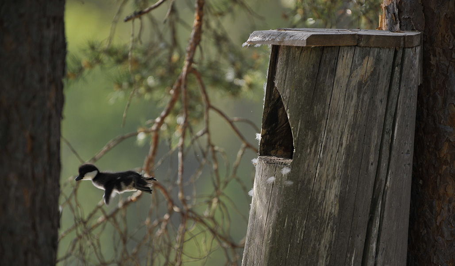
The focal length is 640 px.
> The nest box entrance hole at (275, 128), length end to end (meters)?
~0.130 meters
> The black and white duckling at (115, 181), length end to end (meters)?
~0.152 meters
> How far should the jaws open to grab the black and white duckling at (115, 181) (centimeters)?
~6.8 centimeters
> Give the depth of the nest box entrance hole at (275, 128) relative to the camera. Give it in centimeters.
~119.5 centimeters
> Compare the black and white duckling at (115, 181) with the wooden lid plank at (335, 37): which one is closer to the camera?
The wooden lid plank
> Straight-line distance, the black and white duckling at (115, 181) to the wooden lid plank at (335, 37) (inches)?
~22.1 inches
